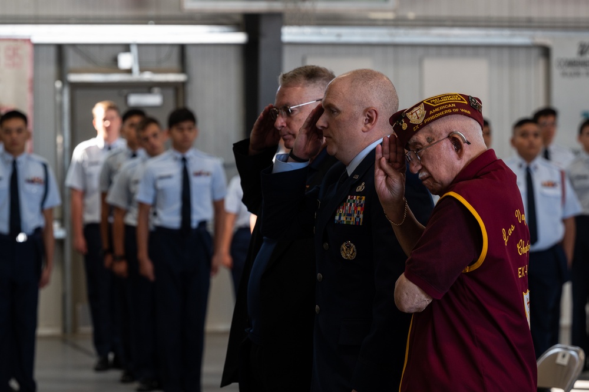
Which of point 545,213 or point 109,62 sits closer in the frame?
point 545,213

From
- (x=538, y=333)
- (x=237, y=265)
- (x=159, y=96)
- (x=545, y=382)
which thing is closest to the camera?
(x=545, y=382)

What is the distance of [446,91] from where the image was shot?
53.3 feet

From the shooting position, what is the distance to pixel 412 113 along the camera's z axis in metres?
3.34

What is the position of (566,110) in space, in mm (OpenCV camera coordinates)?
(3131, -984, 16072)

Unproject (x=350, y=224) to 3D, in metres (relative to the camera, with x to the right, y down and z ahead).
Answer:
(0.16, 0.08, 3.91)

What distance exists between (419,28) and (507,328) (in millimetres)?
13284

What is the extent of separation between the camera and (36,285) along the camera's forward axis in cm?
962

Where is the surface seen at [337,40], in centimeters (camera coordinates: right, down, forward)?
(49, -174, 1569)

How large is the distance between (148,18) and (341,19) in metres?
2.21

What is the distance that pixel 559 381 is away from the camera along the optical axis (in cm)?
495

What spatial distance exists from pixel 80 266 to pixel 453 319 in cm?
1257

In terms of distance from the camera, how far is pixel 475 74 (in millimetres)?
16101

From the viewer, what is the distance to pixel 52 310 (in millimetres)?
15129

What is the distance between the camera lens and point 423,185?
3.83m

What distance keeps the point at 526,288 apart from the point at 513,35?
13266 millimetres

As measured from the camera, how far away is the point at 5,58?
48.3 feet

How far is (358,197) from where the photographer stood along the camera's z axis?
12.9 feet

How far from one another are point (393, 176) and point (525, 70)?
13150 mm

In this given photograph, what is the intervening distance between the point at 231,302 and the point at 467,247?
12600mm

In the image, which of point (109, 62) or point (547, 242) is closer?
point (547, 242)

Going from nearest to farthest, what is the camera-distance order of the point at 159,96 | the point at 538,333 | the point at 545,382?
the point at 545,382
the point at 538,333
the point at 159,96

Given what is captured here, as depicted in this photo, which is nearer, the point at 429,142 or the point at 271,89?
the point at 429,142
